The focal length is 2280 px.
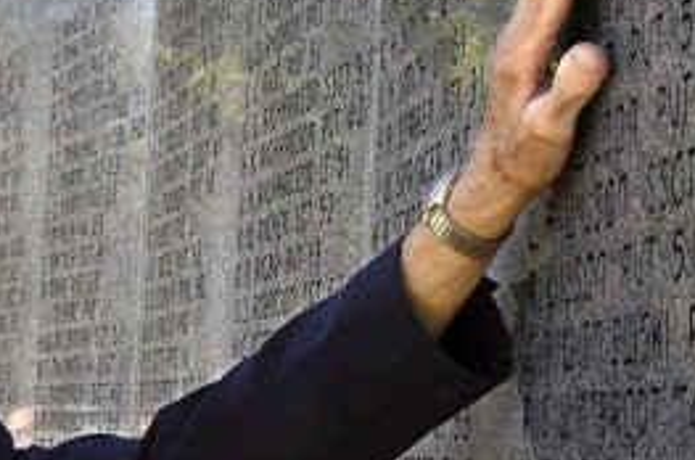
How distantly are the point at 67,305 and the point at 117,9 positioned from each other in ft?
2.44

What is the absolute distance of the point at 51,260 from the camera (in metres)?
5.91

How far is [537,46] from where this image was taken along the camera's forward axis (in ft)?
9.06

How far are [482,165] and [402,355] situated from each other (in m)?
0.26

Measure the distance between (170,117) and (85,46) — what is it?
88 centimetres

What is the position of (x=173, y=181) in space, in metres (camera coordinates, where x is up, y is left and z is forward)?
(0.11, 0.38, 4.96)

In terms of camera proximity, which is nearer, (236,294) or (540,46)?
(540,46)

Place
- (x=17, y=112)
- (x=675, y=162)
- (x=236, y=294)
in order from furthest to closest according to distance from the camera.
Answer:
1. (x=17, y=112)
2. (x=236, y=294)
3. (x=675, y=162)

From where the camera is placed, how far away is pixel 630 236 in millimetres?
2624

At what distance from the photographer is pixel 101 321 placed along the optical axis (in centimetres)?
539

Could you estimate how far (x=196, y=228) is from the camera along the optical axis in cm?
475

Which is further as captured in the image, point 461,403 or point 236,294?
point 236,294

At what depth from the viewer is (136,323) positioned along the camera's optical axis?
5.13 m

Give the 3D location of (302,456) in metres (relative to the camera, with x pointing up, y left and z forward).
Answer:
(-0.28, 0.05, 2.81)

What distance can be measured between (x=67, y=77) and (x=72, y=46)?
84 mm

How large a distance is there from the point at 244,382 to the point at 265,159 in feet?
4.96

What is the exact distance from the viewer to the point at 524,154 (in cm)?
278

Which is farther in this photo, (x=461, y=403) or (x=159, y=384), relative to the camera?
(x=159, y=384)

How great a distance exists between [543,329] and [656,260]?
0.36 meters

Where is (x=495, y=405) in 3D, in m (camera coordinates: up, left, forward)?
(-0.23, -0.20, 3.06)

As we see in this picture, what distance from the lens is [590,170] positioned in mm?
2738

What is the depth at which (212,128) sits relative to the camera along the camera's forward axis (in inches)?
185

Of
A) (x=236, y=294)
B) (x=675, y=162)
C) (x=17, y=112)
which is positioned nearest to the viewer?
(x=675, y=162)
